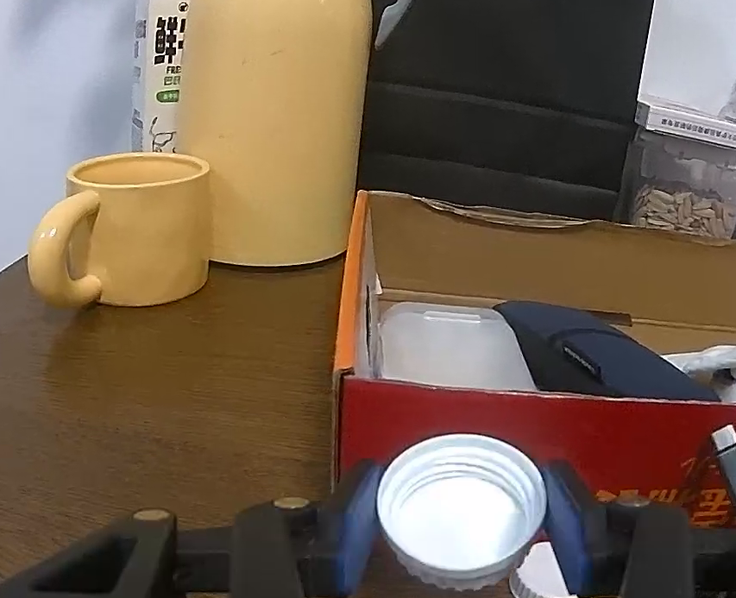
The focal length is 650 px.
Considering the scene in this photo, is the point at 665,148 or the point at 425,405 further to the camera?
the point at 665,148

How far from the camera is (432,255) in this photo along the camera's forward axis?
40.8 centimetres

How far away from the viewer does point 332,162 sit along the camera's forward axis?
452 millimetres

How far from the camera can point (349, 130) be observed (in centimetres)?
45.8

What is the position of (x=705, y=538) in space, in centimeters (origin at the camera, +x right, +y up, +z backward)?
(5.5, -4.0, -9.1)

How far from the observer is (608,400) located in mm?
185

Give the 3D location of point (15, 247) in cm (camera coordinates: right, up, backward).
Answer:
(-48.4, 7.2, -78.5)

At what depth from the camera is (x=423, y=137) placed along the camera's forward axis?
0.555 metres

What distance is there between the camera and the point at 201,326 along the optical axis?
369mm

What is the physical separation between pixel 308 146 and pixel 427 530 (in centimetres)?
34.5

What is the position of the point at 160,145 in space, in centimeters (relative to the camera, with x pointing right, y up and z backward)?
(-17.8, 12.9, -51.6)

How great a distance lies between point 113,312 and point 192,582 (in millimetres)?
310

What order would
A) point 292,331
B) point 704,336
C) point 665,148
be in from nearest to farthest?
point 292,331 → point 704,336 → point 665,148

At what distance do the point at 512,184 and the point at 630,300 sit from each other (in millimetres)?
180

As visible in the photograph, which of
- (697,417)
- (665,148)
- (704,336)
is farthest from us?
(665,148)

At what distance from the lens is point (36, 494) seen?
224mm

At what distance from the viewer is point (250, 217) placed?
436 millimetres

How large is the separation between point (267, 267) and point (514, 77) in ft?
0.882

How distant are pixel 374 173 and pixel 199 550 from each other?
0.501m

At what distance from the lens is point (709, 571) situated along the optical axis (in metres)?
0.086

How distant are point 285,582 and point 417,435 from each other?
117 millimetres

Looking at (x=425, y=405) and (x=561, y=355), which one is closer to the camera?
(x=425, y=405)

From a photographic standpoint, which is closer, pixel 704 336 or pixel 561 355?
pixel 561 355
